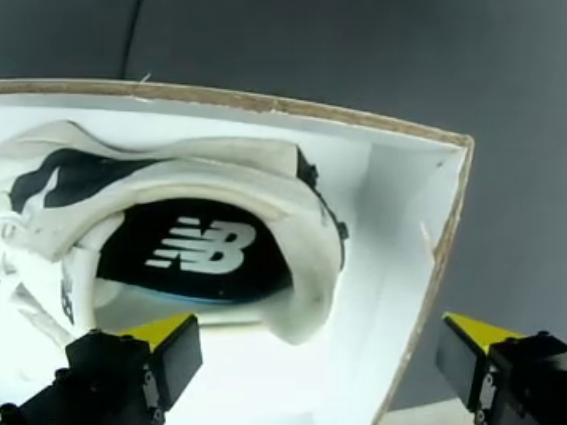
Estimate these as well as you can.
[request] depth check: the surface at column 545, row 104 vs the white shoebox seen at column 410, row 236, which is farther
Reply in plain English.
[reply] Comparing the white shoebox seen at column 410, row 236 and the surface at column 545, row 104, the more distant object is the surface at column 545, row 104.
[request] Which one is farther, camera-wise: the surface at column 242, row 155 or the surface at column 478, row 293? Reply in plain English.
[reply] Checking the surface at column 242, row 155 against the surface at column 478, row 293, the farther from the camera turns out to be the surface at column 478, row 293.
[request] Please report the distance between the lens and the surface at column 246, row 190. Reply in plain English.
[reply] The surface at column 246, row 190 is at a depth of 0.129 m.
